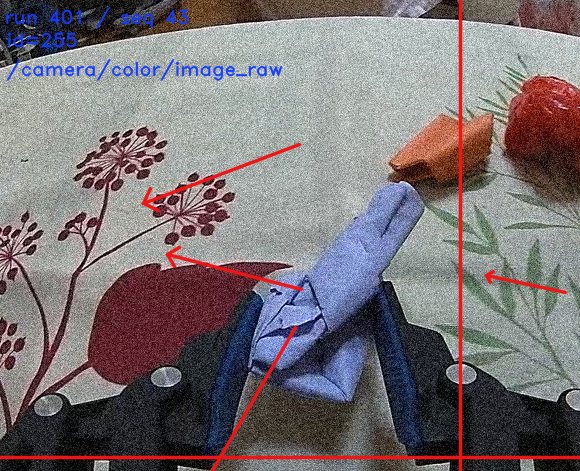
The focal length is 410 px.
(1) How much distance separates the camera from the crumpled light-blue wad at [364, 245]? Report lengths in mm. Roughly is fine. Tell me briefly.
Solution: Looks like 122 millimeters.
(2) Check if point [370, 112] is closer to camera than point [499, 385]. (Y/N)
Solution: N
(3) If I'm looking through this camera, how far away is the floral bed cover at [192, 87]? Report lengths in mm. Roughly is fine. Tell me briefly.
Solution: Around 259 millimeters.
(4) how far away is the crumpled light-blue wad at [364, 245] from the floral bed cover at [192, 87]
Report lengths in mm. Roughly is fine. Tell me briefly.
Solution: 194 millimeters or so.
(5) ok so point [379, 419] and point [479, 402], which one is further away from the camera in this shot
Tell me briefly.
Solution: Point [379, 419], it's more distant.
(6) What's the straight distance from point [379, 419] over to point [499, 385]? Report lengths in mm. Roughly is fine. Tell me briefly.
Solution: roughly 63 millimeters
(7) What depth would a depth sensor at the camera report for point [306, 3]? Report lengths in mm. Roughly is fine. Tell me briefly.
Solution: Somewhere near 1026 millimeters.
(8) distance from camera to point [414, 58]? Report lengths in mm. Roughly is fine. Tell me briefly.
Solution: 261 millimeters from the camera.
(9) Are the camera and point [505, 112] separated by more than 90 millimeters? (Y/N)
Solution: Y
